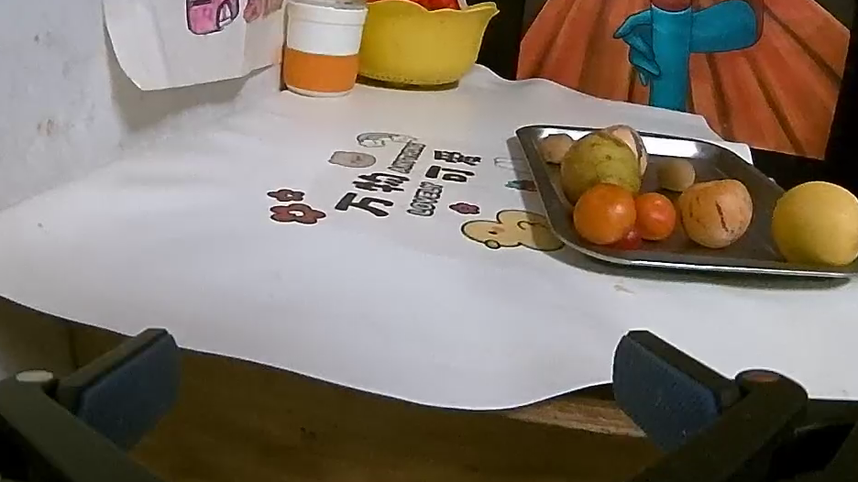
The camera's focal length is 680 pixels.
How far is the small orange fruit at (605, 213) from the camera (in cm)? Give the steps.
True span ≈ 3.2 cm
Edge pixels: (605, 183), (605, 245)
Apparent span = 245 - 183 = 62 px
Distance = focal length * true span / apparent span = 680 * 3.2 / 62 = 35.1 cm
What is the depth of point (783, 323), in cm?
29.0
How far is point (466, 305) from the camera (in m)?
0.288
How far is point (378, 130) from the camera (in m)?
0.576
